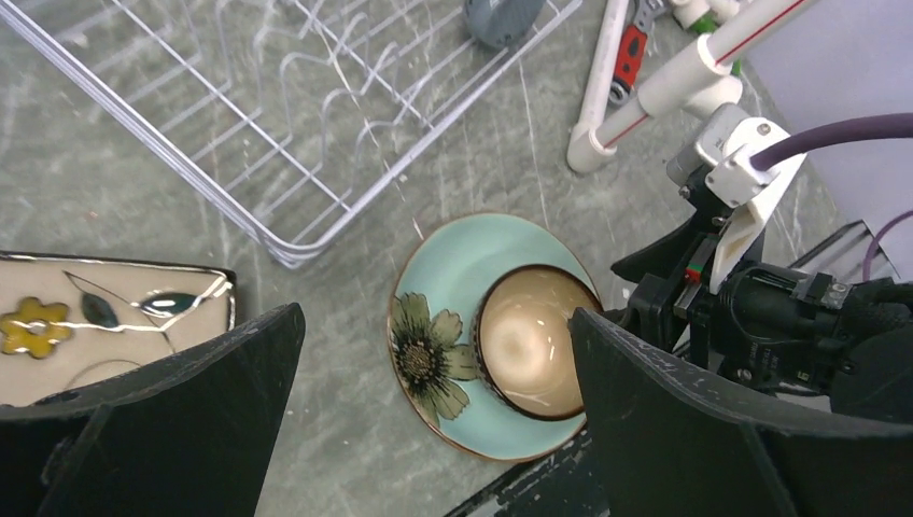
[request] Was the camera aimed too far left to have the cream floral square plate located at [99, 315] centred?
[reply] No
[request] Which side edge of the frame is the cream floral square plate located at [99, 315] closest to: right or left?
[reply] Left
